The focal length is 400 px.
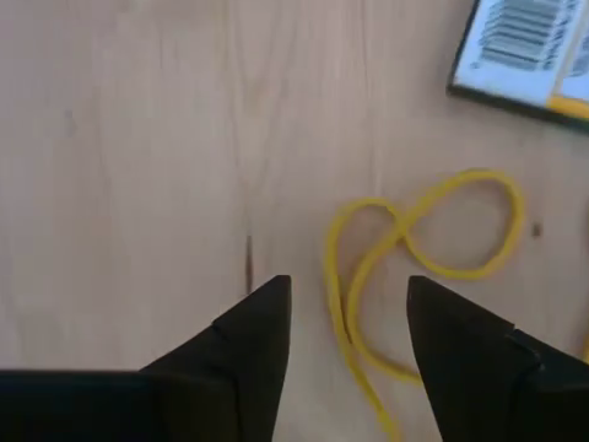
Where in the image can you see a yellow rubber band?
[425,240]

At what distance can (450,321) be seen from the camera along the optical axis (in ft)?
0.25

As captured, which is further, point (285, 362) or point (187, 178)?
point (187, 178)

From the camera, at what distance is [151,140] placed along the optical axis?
13.7 centimetres

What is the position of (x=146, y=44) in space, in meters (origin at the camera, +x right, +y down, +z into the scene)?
(-0.049, -0.058, 0.134)

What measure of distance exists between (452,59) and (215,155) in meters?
0.08

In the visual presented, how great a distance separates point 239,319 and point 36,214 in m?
0.12

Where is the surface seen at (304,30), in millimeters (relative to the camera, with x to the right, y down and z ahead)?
(3, -58, 121)

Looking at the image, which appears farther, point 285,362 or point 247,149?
point 247,149

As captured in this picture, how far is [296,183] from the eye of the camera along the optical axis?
126mm

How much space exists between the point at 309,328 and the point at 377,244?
0.116ft

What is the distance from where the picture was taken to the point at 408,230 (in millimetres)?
118

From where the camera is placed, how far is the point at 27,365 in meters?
0.16

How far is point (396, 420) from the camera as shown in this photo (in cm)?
12.5

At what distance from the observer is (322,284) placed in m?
0.13

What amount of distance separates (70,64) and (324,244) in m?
0.11

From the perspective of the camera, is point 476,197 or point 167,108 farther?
point 167,108

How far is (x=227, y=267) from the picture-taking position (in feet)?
0.44
